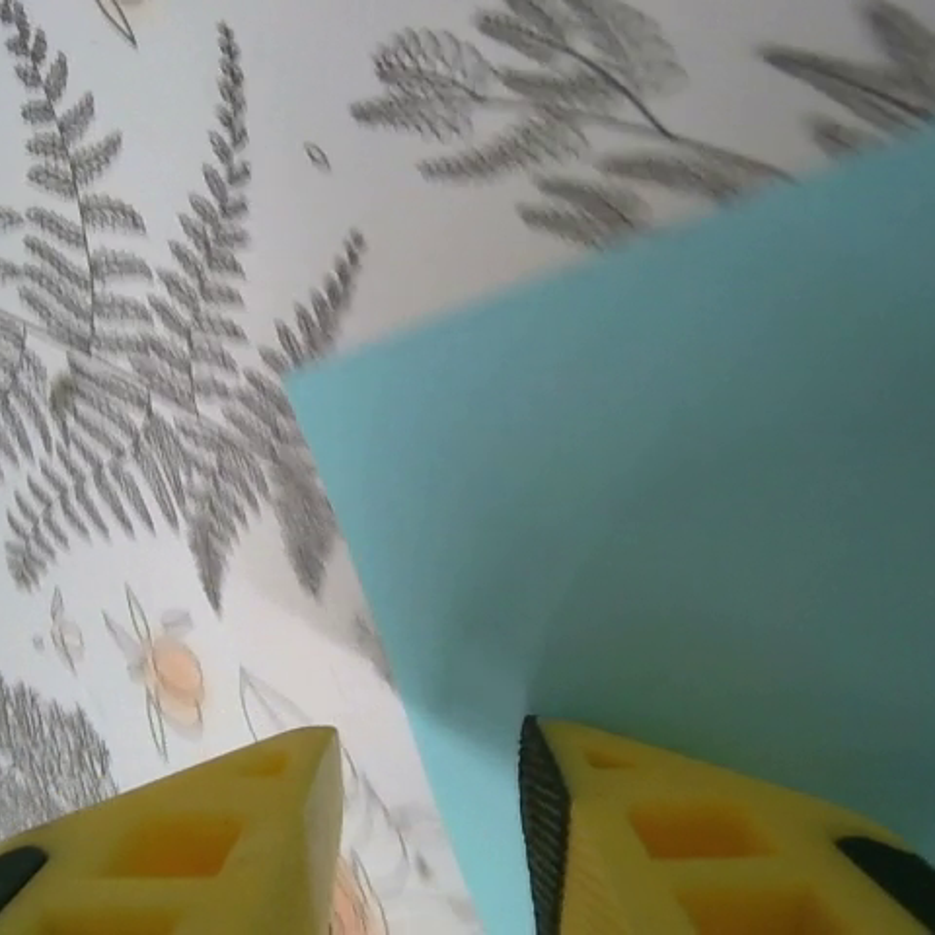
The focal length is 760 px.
Question: Does the blue paper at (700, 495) lie closer than 0.02 m to the tips of the claw?
Answer: No

